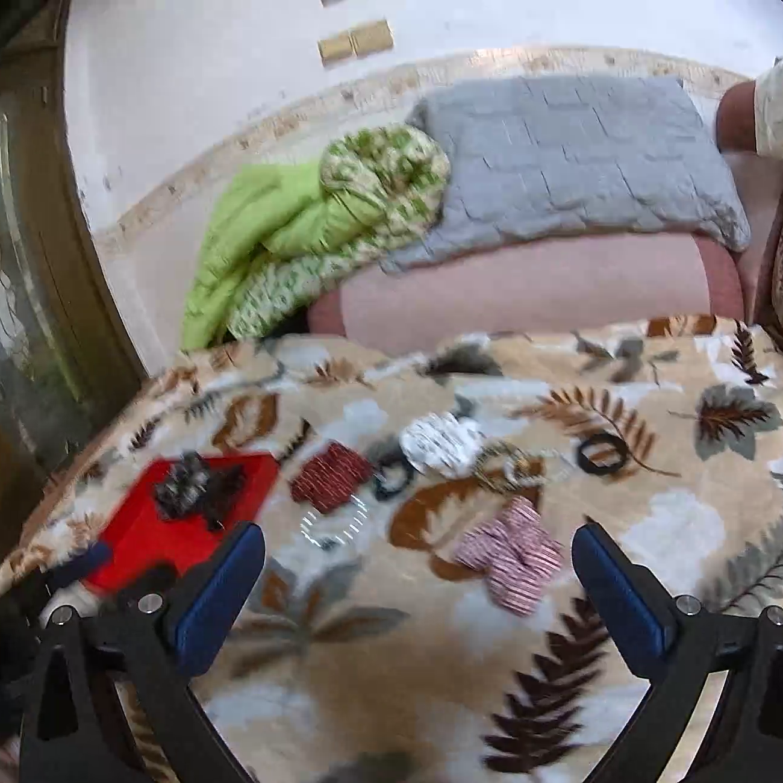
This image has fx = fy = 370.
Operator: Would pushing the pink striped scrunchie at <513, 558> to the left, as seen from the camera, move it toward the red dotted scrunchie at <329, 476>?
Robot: yes
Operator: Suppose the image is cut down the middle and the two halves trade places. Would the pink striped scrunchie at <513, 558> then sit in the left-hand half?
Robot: yes
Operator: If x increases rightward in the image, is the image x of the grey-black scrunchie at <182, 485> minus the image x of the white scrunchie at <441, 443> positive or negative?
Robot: negative
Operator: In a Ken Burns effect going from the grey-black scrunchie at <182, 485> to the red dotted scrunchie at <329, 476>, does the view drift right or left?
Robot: right
